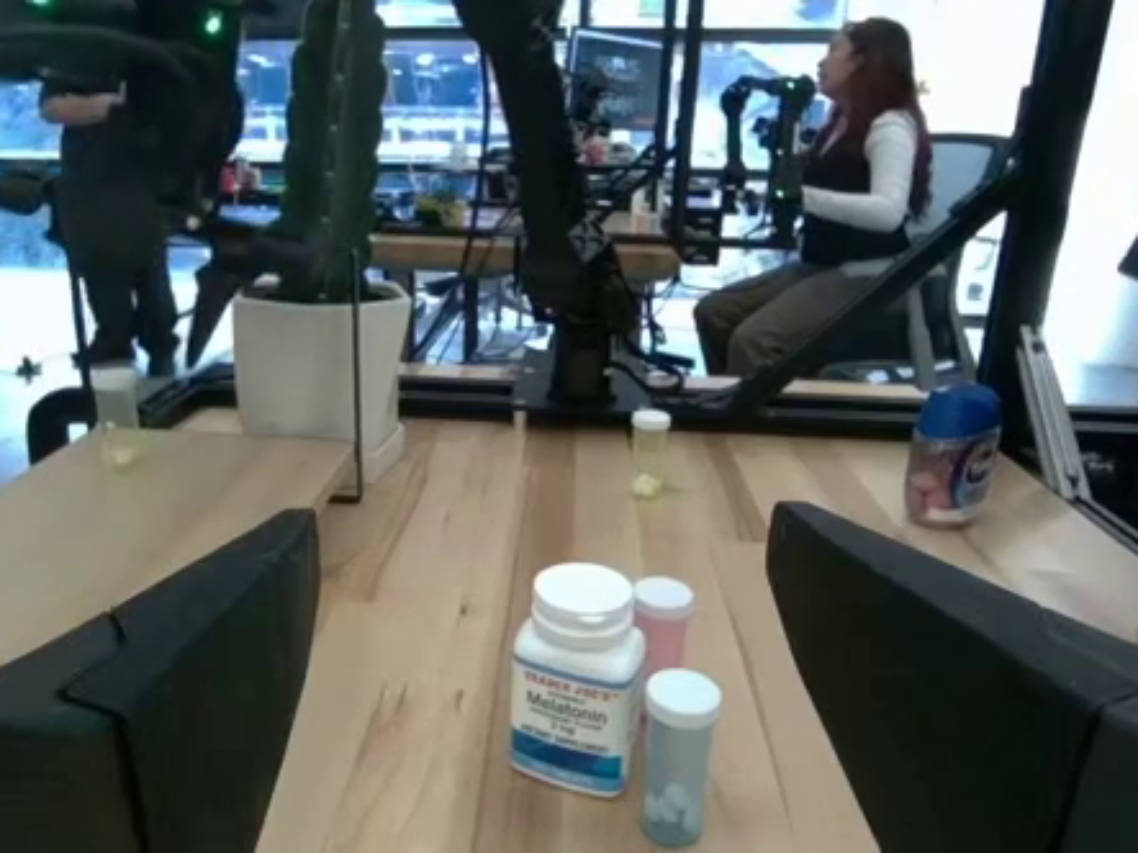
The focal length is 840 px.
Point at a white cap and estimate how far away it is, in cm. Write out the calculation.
Pixel: (684, 697)
Edges: (646, 698), (720, 698)
Size in pixels = 720 - 646 = 74 px
Real size: about 2.6 cm
Depth = focal length * real size / size in pixels = 840 * 2.6 / 74 = 29.5 cm
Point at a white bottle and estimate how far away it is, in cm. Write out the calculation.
Pixel: (576, 651)
Edges: (564, 786), (588, 564)
Size in pixels = sqrt((588 - 564)^2 + (786 - 564)^2) = 223 px
Real size: about 9.0 cm
Depth = focal length * real size / size in pixels = 840 * 9.0 / 223 = 33.9 cm
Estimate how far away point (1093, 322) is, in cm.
346.5
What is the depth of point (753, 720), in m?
0.377
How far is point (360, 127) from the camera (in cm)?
58.2
